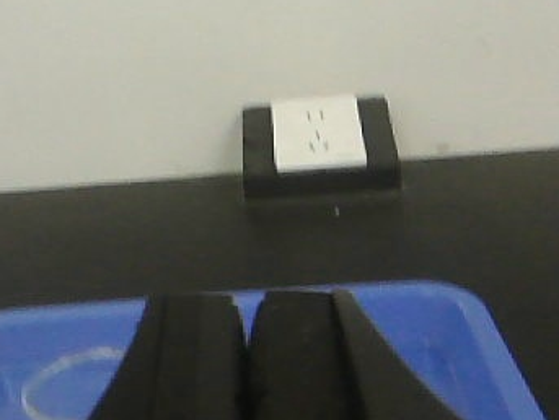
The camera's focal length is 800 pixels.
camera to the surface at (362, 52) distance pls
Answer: Somewhere near 80.9 cm.
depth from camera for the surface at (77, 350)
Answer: That's 51.7 cm.
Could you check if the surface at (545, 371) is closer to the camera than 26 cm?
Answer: nope
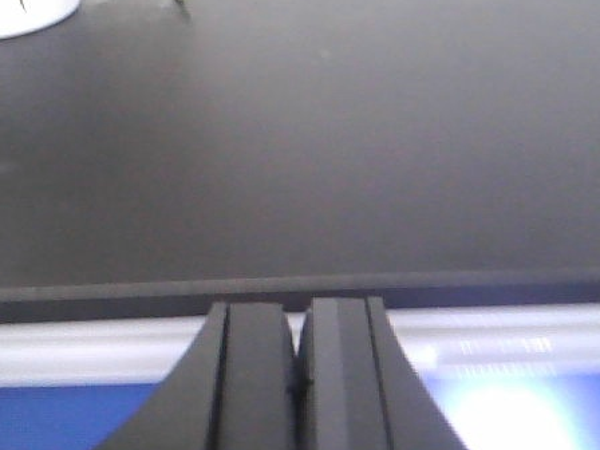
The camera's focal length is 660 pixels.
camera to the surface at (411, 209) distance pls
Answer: Somewhere near 35.2 cm.
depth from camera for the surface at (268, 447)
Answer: That's 8.7 cm.
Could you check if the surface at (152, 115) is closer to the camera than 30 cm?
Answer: nope
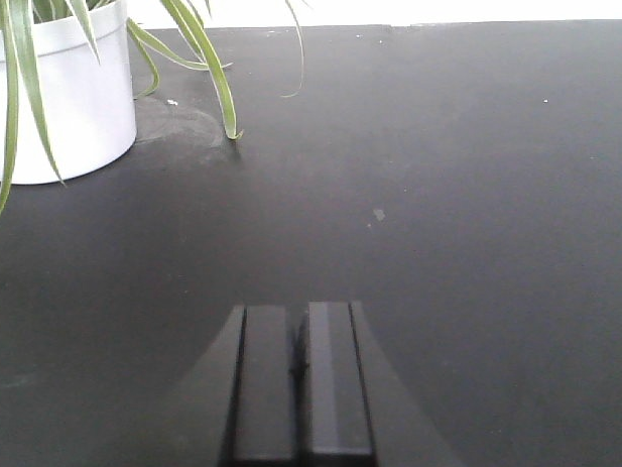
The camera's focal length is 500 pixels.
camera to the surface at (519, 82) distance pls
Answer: Somewhere near 55.4 cm.
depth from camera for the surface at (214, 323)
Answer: That's 29.5 cm.
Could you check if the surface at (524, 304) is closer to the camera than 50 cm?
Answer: yep
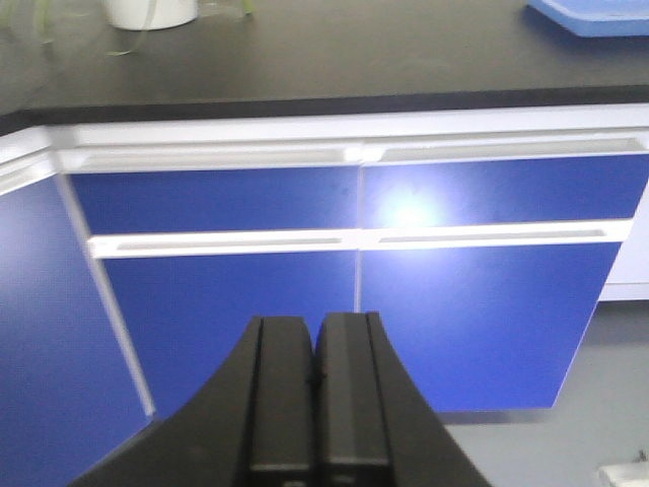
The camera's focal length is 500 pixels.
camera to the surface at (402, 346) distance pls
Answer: Somewhere near 87.6 cm.
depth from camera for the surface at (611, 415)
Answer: That's 109.3 cm.
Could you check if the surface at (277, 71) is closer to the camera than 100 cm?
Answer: yep
